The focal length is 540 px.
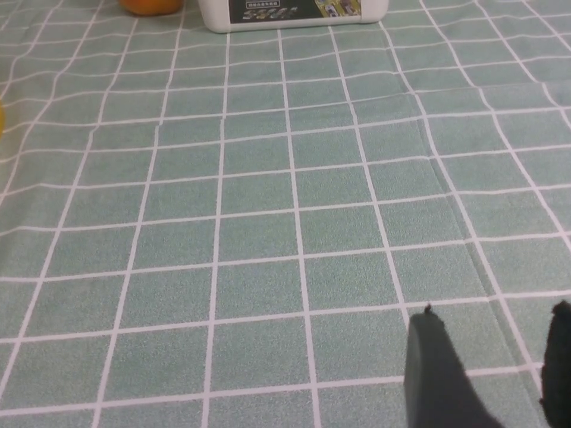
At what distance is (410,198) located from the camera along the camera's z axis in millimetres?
332

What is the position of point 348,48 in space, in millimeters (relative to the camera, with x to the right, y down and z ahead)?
(57, -150, 494)

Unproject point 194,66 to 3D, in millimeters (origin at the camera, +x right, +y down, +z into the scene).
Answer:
(-84, -136, 499)

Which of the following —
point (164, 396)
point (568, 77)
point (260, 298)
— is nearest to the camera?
point (164, 396)

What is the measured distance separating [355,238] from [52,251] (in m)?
0.186

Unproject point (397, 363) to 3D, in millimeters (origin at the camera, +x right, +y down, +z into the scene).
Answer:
(51, 69, 247)

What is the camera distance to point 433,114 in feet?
1.309

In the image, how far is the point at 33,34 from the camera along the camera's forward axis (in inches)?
23.81

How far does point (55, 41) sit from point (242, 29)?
20.7 cm

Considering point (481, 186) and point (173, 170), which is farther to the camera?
point (173, 170)

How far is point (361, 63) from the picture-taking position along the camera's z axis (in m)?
0.470

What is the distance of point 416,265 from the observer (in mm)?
290

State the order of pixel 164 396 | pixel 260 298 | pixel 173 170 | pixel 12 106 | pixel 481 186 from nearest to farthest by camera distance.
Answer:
1. pixel 164 396
2. pixel 260 298
3. pixel 481 186
4. pixel 173 170
5. pixel 12 106

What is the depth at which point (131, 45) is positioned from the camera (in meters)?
0.552

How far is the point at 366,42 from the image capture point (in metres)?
0.499

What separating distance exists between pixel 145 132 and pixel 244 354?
0.228 meters

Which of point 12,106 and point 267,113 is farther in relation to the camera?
point 12,106

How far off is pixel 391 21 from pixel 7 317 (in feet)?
1.383

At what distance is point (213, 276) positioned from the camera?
0.301m

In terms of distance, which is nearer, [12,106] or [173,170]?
[173,170]

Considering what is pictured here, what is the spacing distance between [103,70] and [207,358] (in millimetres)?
354

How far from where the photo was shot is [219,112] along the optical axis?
433 millimetres

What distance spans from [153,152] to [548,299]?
27.9 centimetres
